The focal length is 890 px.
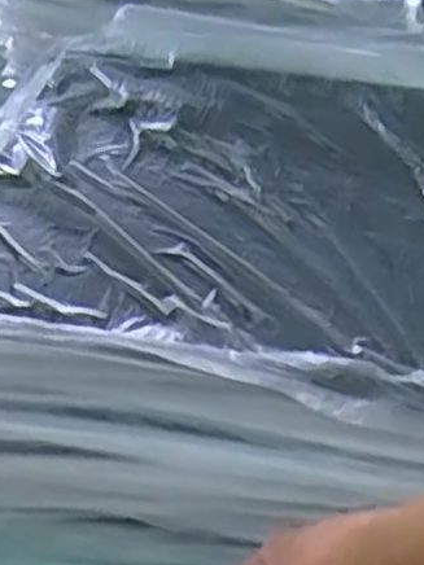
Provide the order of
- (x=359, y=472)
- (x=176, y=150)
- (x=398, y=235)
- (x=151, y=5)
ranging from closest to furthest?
(x=359, y=472), (x=398, y=235), (x=176, y=150), (x=151, y=5)

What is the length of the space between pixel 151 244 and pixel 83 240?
0.135ft

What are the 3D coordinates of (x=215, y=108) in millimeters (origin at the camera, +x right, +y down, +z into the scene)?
(2, -120, 609)

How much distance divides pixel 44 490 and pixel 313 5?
37.6 cm

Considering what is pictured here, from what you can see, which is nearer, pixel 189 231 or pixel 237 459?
pixel 237 459

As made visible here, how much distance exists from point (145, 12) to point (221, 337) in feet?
1.01

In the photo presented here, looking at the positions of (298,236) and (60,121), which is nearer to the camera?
(298,236)

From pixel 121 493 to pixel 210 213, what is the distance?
17.2cm

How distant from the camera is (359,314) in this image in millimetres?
489

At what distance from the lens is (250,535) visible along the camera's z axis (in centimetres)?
46.9

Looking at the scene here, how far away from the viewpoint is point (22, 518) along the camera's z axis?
49.3 cm

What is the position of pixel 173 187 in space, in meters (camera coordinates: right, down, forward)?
(-0.025, -0.061, 0.566)

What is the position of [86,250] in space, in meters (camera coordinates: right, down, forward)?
(-0.074, -0.019, 0.539)

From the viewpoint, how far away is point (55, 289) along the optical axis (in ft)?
1.72

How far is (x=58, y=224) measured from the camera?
55.5cm

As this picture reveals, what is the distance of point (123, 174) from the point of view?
58.1 centimetres

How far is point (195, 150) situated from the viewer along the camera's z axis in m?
0.58

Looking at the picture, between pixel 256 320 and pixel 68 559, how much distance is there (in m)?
0.16

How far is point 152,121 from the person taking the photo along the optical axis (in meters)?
0.61

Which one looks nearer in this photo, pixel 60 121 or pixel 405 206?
pixel 405 206

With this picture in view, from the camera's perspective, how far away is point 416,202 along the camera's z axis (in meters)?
0.54

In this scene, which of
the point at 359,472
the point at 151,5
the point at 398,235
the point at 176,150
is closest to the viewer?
the point at 359,472

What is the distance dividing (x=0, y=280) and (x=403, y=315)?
23.3 cm
